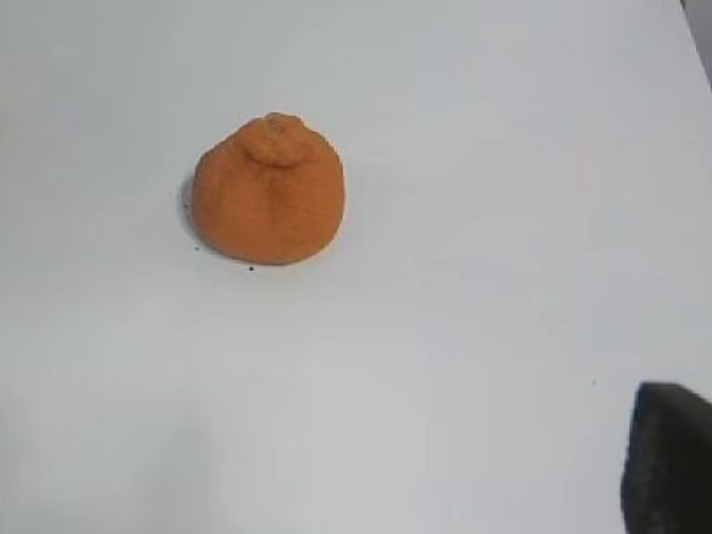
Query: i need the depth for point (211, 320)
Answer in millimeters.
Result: Approx. 448 millimeters
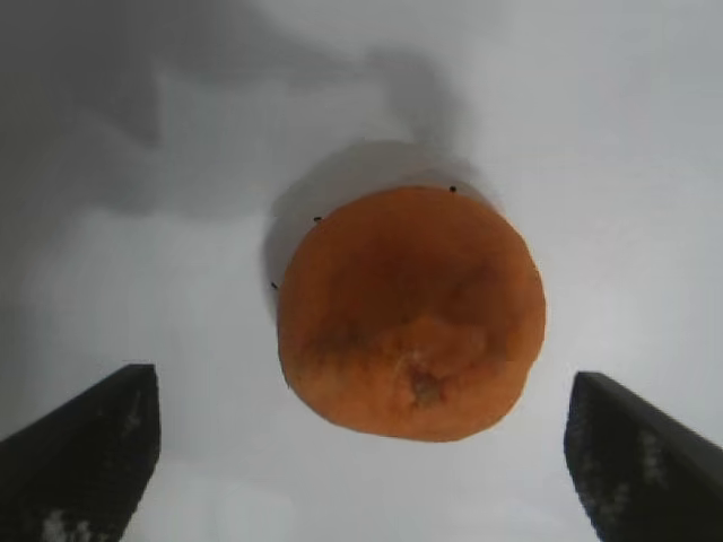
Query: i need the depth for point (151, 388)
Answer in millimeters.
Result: Approx. 116 millimeters
